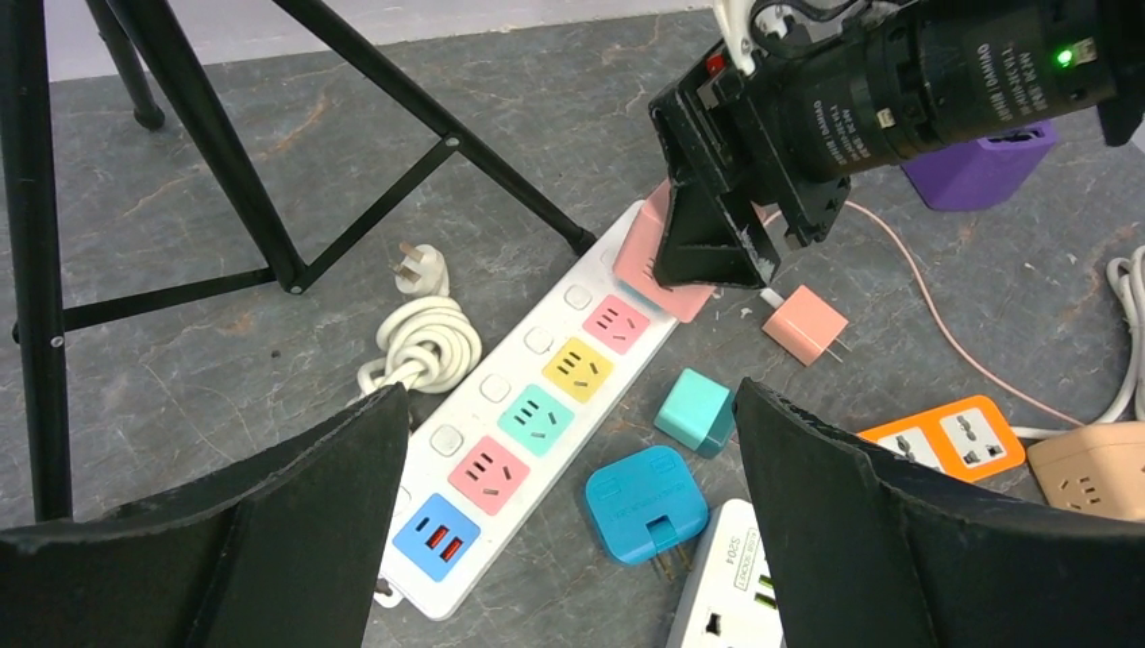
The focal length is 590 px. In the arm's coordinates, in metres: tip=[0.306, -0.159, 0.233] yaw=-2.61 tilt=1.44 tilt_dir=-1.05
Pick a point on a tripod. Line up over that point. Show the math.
Tripod: at (177, 70)
Where the gripper would land: (540, 558)
Gap right in the image ≈ -0.162 m
Gap up in the image ≈ 0.154 m
Image right, in the arm's axes = (cos(yaw), sin(yaw)) = (cos(-2.61), sin(-2.61)) = (-0.862, -0.507)
Image up, in the arm's axes = (-sin(yaw), cos(yaw)) = (0.507, -0.862)
Move = gap right · image right + gap up · image up = -0.162 · (-0.862, -0.507) + 0.154 · (0.507, -0.862) = (0.218, -0.051) m
Target = tip + move = (0.306, -0.159) + (0.218, -0.051) = (0.524, -0.210) m
Distance to move = √(0.218² + (-0.051)²) = 0.224 m
Lined up already (within 0.02 m)? 0.224 ≥ 0.02, so no
